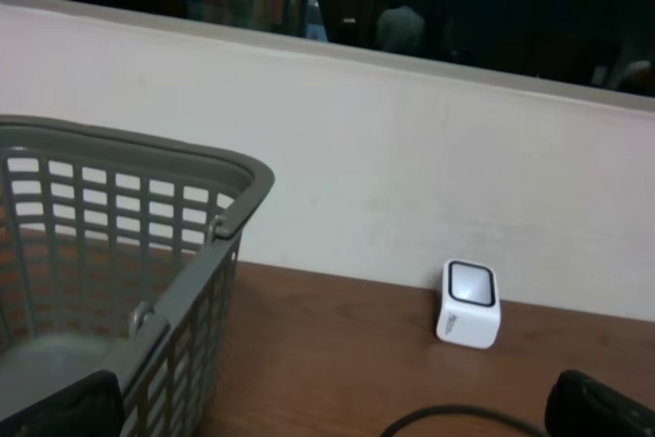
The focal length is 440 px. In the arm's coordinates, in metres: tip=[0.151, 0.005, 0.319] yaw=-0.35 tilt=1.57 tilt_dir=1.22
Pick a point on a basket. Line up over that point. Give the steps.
Basket: pixel (69, 222)
Where the gripper would land: below the image
Offset right in the image ≈ -0.248 m
Offset up in the image ≈ 0.342 m
Image right, in the arm's axes = (cos(yaw), sin(yaw)) = (cos(-0.35), sin(-0.35)) = (0.939, -0.343)
Image up, in the arm's axes = (-sin(yaw), cos(yaw)) = (0.343, 0.939)
Move = offset right × image right + offset up × image up = -0.248 × (0.939, -0.343) + 0.342 × (0.343, 0.939) = (-0.116, 0.406) m
Goal = tip + move = (0.151, 0.005) + (-0.116, 0.406) = (0.035, 0.411) m
Distance to move = √((-0.116)² + 0.406²) = 0.422 m
Lined up already (within 0.02 m)? 0.422 ≥ 0.02, so no
